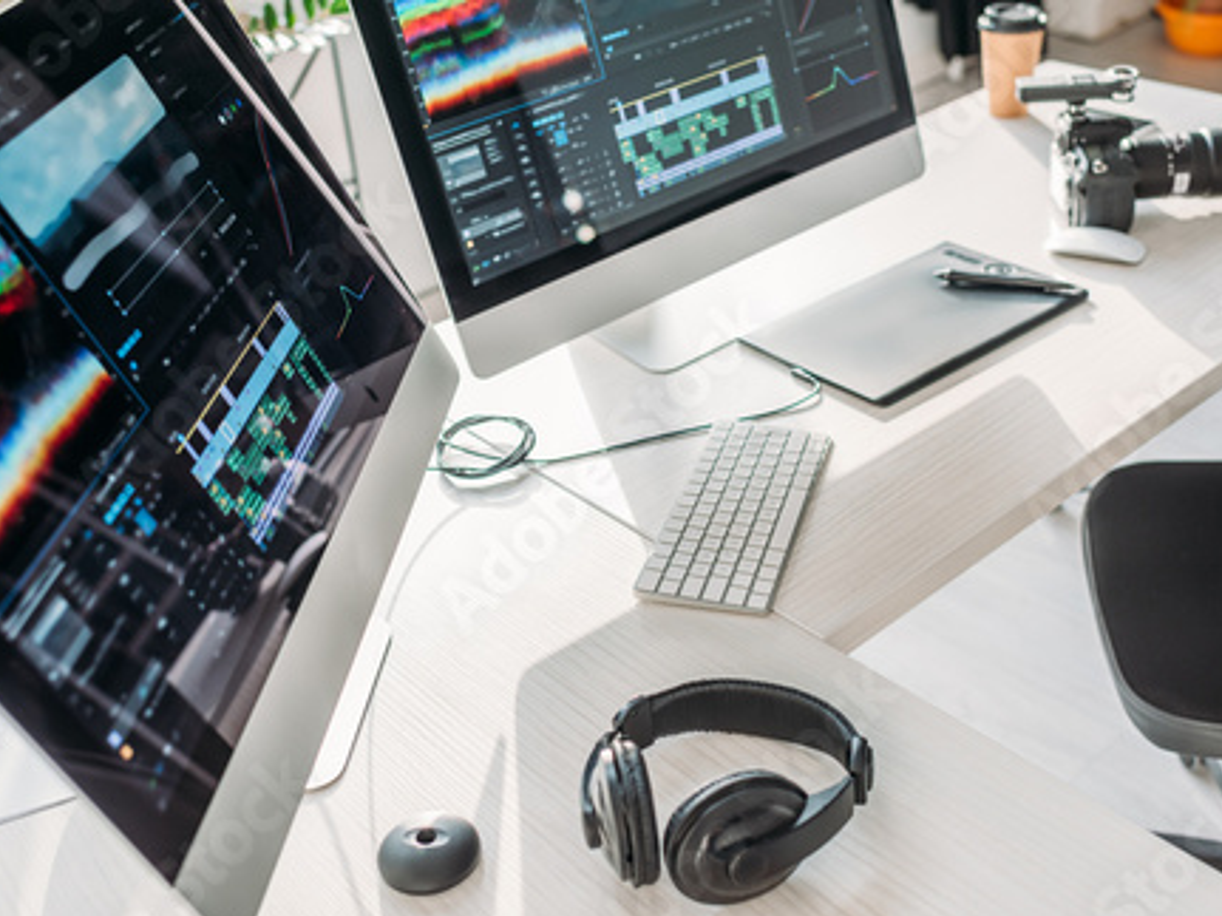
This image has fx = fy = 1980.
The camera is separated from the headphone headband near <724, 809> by one hundred forty-three centimetres.
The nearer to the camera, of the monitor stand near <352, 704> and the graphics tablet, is the monitor stand.
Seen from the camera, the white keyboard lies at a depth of one hundred seventy-seven centimetres.
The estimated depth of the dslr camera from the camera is two hundred fifteen centimetres.
